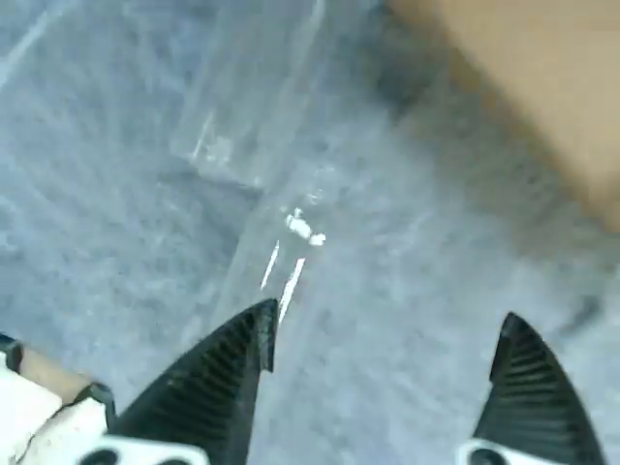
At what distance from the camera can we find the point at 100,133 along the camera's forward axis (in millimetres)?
182

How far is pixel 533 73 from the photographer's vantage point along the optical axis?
0.169m

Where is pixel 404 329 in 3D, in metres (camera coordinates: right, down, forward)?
(0.038, 0.044, 0.200)

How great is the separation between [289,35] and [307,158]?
47 mm

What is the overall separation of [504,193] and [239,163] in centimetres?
11.1

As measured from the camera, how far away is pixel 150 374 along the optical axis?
0.692 ft

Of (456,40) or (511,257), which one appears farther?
(511,257)

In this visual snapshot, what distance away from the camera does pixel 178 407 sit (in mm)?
82

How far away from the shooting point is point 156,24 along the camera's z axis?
0.170 meters

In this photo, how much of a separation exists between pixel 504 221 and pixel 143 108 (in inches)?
6.15

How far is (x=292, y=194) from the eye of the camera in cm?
18.6

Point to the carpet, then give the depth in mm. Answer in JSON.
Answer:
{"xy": [436, 252], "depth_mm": 190}

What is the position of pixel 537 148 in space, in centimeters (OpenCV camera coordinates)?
(8.7, -3.4, 17.6)

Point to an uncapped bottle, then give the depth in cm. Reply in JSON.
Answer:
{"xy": [292, 233], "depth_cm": 19.0}

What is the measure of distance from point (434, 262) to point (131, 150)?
13.7cm

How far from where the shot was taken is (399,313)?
19.8 cm

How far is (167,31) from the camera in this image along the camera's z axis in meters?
0.170

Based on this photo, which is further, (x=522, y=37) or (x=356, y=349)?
(x=356, y=349)

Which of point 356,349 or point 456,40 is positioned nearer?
point 456,40
